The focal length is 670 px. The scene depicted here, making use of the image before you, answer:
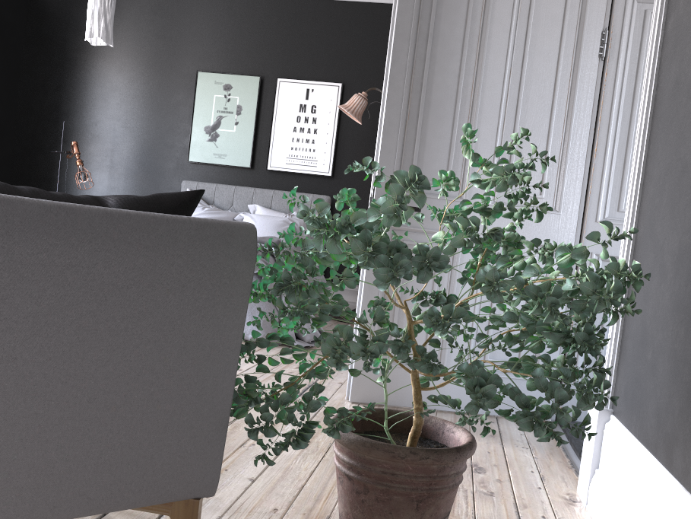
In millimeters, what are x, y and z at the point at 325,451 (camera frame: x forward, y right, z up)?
(2522, -74, -723)

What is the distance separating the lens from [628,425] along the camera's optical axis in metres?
2.04

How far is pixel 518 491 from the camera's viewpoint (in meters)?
2.34

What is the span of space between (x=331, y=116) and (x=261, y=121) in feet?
2.73

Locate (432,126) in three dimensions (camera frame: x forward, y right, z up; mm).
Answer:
(3356, 433, 657)

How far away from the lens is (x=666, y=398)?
1729 mm

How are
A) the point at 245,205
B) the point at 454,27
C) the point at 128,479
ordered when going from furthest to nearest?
1. the point at 245,205
2. the point at 454,27
3. the point at 128,479

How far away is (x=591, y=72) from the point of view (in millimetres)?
3401

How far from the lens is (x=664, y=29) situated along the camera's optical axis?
2.23m

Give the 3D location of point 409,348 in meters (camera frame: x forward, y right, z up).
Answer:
(1.54, 0.15, -0.20)

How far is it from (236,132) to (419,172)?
7069 mm

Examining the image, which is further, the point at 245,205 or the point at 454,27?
the point at 245,205

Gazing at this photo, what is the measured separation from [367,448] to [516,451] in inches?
59.2

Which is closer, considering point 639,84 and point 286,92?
point 639,84

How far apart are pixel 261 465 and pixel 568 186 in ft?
6.89

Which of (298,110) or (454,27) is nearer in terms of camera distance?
(454,27)

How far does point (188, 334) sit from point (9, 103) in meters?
8.32

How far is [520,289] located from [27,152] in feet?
27.7

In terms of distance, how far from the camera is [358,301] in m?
3.36

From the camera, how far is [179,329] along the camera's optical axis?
3.87 ft

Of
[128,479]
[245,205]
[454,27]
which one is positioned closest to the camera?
[128,479]

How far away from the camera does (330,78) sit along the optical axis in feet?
25.5

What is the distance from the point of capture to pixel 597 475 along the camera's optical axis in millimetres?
2204
